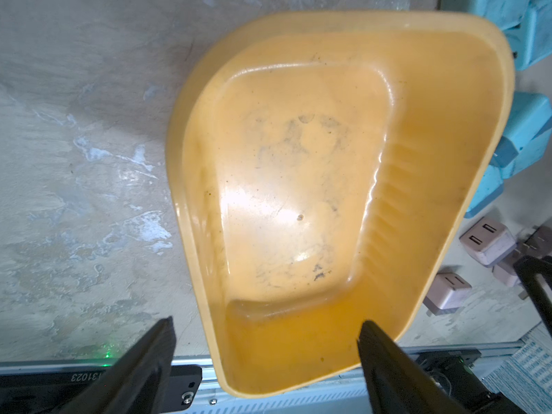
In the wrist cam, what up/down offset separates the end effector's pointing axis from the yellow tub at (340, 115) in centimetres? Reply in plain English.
In the end effector frame, the vertical misalignment between the approach axis and the yellow tub is 7 centimeters up.
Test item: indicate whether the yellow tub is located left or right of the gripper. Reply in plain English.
The yellow tub is positioned to the gripper's right.
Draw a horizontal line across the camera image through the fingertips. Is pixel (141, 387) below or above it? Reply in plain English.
Pixel (141, 387) appears below the fingertips in the camera image.
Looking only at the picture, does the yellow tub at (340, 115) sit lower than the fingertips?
No.
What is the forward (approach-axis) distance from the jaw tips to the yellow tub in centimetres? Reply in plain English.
Projected onto the approach axis, the distance from the fingertips to the yellow tub comes to 10 centimeters.
